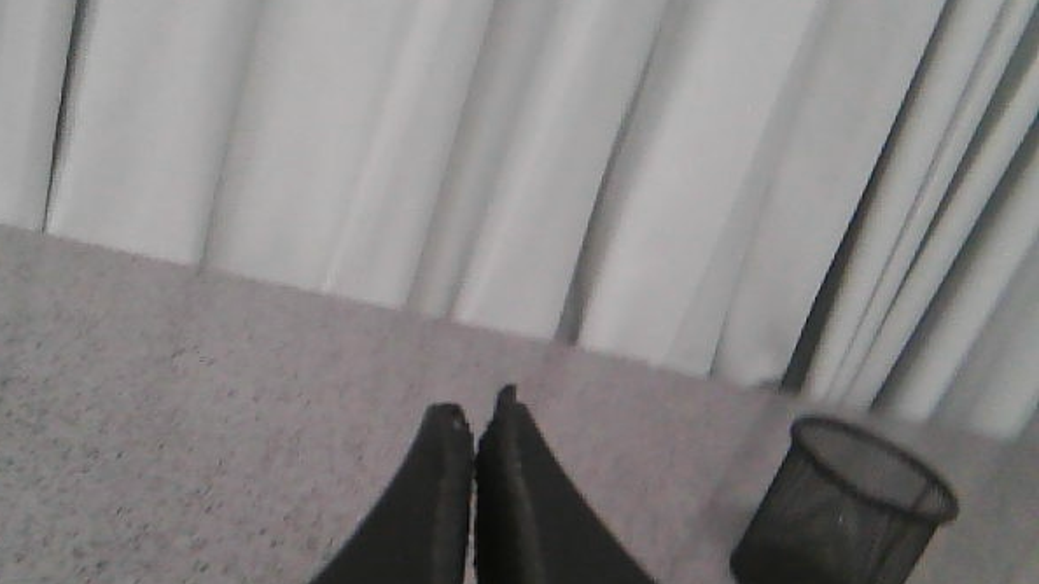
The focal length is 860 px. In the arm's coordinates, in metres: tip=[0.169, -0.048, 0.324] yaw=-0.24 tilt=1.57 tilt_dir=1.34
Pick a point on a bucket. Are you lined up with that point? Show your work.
Bucket: pixel (842, 530)
Spot straight below the gripper: below the image
Offset right in the image ≈ 0.260 m
Offset up in the image ≈ 0.268 m
Image right, in the arm's axes = (cos(yaw), sin(yaw)) = (cos(-0.24), sin(-0.24)) = (0.971, -0.238)
Image up, in the arm's axes = (-sin(yaw), cos(yaw)) = (0.238, 0.971)
Move = offset right × image right + offset up × image up = 0.260 × (0.971, -0.238) + 0.268 × (0.238, 0.971) = (0.316, 0.198) m
Goal = tip + move = (0.169, -0.048) + (0.316, 0.198) = (0.485, 0.150) m
Distance to move = √(0.316² + 0.198²) = 0.373 m
Lined up (within 0.02 m)? 0.373 ≥ 0.02, so no
